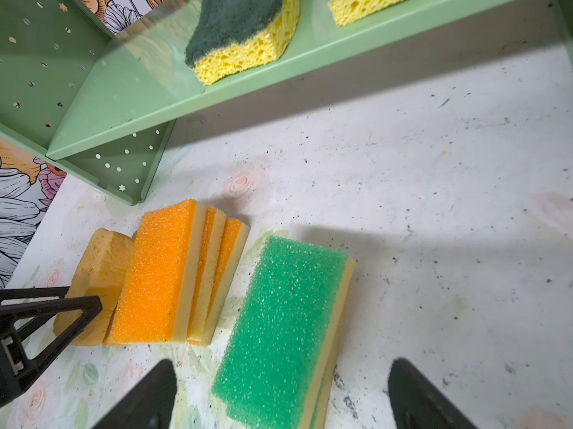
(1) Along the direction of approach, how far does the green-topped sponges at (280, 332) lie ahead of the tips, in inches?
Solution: Around 2.6 in to go.
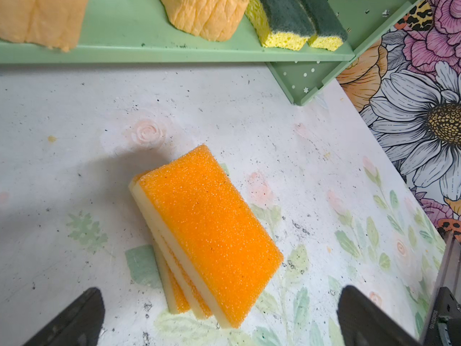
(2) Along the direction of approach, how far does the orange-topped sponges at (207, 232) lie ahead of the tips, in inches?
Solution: Around 3.1 in to go.
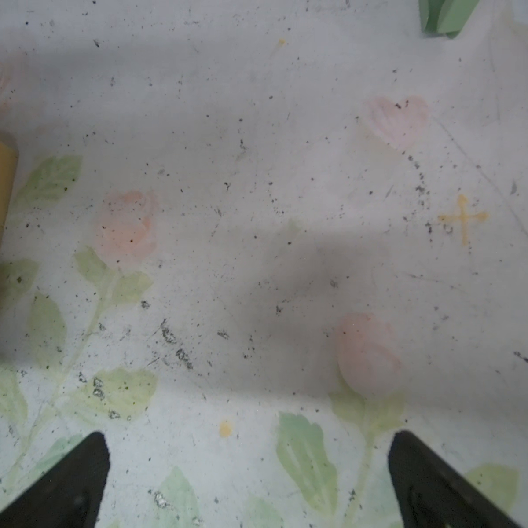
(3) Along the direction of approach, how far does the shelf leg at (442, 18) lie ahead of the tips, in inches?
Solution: Around 5.5 in to go.
